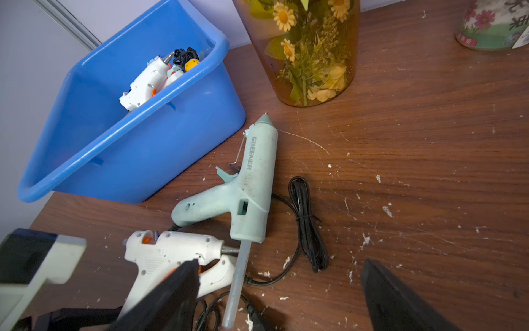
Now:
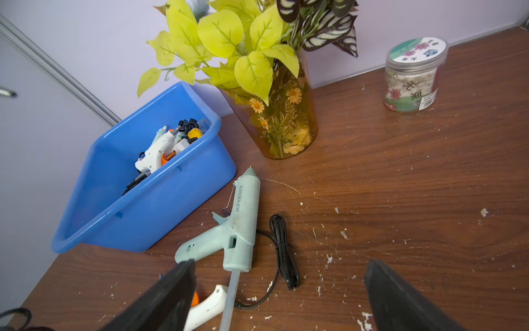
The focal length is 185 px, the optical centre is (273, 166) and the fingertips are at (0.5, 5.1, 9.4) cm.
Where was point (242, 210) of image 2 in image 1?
[255, 168]
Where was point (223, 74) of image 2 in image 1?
out of view
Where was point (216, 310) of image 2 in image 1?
[222, 284]
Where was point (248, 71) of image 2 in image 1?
out of view
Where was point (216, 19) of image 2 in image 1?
out of view
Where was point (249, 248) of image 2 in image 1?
[263, 216]
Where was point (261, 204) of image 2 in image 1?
[278, 162]
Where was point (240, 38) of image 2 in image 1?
out of view
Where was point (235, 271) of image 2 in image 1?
[245, 242]
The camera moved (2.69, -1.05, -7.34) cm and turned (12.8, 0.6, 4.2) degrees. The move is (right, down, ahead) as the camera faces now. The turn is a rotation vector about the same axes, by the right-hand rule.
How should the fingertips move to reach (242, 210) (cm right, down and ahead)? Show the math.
Match in image 1: (255, 168)
Lens distortion: small
With the camera's turn undone = (255, 168) rotated by (-12.8, -0.6, -4.2) degrees = (254, 212)
Disparity in x = 254 - 242 = 12 px
Pixels from centre = 254 - 273 = -19 px
Depth = (focal length × move right - pixels from centre × move ahead) / disparity = (185 × 2.69 - (-19) × (-7.34)) / 12 = (497.65 - 139.46) / 12 = 358.19 / 12 = 29.8 cm
Right of the camera ≈ -5.0 cm
Down from the camera ≈ 6.6 cm
Offset = (right, down, depth) - fingertips = (-5.0, 6.6, 29.8) - (0.5, 5.1, 9.4) = (-5.5, 1.5, 20.4) cm
Between the fingers? no
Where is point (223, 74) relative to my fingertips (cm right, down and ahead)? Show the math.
Match in image 1: out of view, so can't triangulate
Estimated depth ≈ 23.1 cm
Right of the camera ≈ -6.3 cm
Down from the camera ≈ -10.8 cm
Offset = (right, down, depth) - fingertips = (-6.3, -10.8, 23.1) - (0.5, 5.1, 9.4) = (-6.8, -15.9, 13.7) cm
Between the fingers? no
